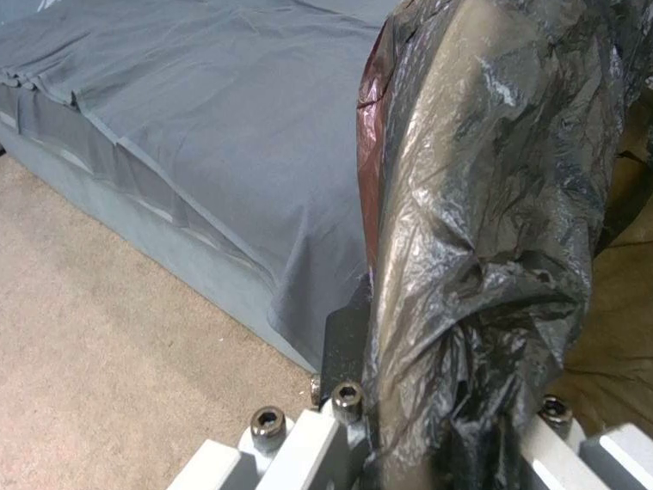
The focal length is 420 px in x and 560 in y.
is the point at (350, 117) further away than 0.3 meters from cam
yep
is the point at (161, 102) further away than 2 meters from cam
nope
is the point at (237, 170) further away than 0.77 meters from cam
nope
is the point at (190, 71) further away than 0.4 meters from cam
yep
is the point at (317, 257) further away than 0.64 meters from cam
nope
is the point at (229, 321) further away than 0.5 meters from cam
yep
